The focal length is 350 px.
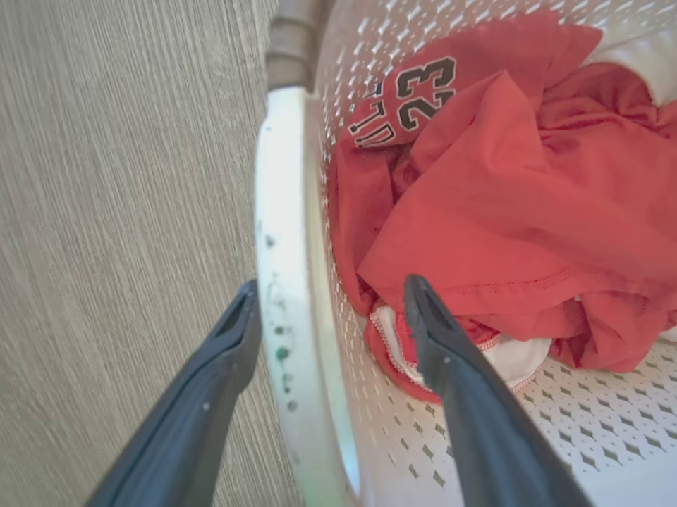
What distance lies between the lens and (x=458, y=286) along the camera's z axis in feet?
0.587

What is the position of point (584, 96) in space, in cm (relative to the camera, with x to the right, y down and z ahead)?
(13.7, -8.8, 18.2)

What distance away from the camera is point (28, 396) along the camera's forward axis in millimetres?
239

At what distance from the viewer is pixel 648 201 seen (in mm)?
174

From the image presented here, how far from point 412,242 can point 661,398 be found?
0.166 meters

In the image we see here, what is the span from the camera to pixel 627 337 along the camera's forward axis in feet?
0.607

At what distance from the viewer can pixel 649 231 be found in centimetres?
15.0

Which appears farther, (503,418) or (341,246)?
(341,246)

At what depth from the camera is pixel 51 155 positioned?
0.692ft

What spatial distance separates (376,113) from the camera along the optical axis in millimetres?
172

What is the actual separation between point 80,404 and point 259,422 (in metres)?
0.126

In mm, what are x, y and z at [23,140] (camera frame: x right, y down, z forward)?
(-196, -70, 208)

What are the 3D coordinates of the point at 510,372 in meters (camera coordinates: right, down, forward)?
(0.105, 0.072, 0.208)

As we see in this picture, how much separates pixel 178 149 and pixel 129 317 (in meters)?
0.117

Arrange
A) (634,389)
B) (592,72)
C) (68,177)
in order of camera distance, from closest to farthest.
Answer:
(592,72) < (634,389) < (68,177)

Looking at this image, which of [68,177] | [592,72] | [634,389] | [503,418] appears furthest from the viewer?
[68,177]

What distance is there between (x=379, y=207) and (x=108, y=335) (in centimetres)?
20.1

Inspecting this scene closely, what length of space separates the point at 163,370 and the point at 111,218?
109mm

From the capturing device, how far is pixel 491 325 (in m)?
0.187

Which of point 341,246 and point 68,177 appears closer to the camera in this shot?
point 341,246

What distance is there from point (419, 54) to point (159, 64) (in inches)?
6.33

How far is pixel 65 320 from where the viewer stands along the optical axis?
9.06 inches

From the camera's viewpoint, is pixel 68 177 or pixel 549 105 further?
pixel 68 177
